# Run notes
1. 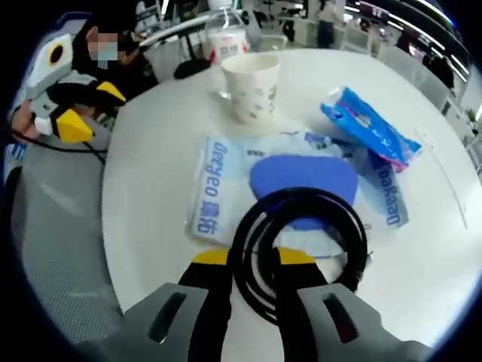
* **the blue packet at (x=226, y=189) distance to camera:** 14 cm
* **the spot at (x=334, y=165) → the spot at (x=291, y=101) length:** 13 cm
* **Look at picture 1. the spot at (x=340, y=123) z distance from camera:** 15 cm
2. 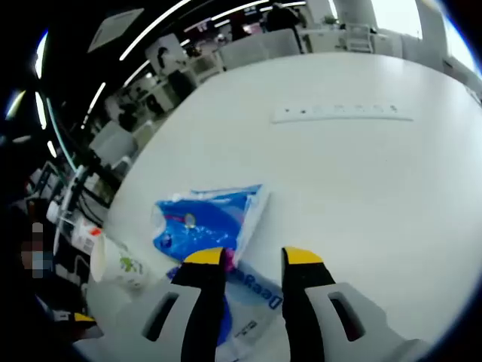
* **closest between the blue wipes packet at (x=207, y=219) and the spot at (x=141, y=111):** The blue wipes packet at (x=207, y=219)
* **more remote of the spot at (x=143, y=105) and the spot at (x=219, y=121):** The spot at (x=143, y=105)
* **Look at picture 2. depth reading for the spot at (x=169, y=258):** 18 cm
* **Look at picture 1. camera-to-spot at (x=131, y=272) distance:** 11 cm
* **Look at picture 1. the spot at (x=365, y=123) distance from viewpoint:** 15 cm
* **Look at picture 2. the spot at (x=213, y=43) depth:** 217 cm
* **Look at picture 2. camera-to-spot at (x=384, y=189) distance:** 14 cm
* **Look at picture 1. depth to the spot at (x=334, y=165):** 15 cm
